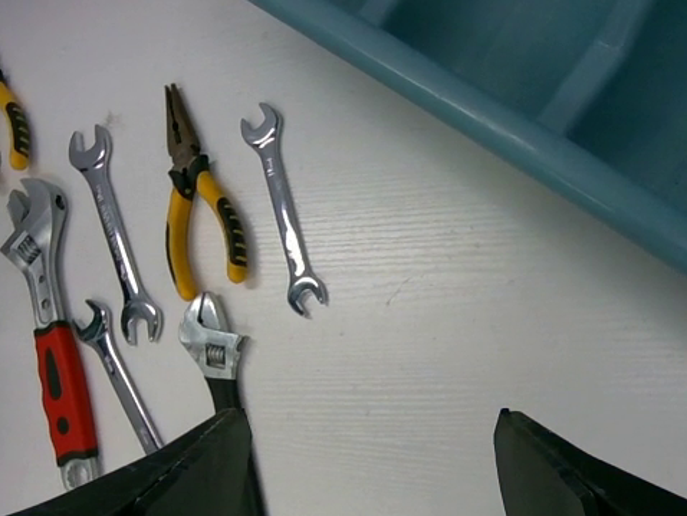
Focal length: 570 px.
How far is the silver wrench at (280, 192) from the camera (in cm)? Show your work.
True size ≈ 12.1 cm
Edges: (261, 123), (307, 291)
Size in the image = √((307 - 261)² + (291 - 123)²) = 174 px
Depth = focal length × true size / size in the image = 570 × 12.1 / 174 = 39.6 cm
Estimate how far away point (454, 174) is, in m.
0.336
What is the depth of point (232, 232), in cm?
37.2
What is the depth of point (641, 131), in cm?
29.5
